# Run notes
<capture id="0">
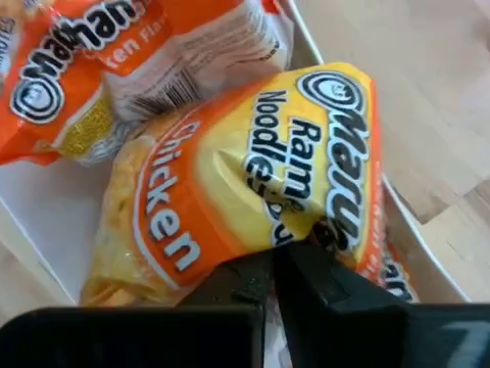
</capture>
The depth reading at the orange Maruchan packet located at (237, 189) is 0.077 m.
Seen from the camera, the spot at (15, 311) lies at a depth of 0.246 m.
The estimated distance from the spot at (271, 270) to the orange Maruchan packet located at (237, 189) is 0.021 m.
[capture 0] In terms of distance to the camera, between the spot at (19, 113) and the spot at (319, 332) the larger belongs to the spot at (19, 113).
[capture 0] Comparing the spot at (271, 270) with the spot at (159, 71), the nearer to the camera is the spot at (271, 270).
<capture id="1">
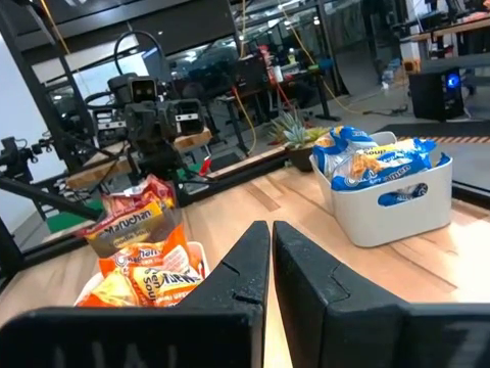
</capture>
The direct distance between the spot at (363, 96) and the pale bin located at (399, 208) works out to 4.415 m.
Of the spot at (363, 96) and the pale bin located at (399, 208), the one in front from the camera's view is the pale bin located at (399, 208).
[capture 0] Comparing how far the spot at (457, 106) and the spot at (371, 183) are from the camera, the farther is the spot at (457, 106).
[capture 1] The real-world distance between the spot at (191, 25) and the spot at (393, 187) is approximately 3.593 m.
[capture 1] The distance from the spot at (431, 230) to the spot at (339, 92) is 4.264 m.
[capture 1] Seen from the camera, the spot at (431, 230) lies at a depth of 0.380 m.
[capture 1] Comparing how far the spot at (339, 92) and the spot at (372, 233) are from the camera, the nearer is the spot at (372, 233).
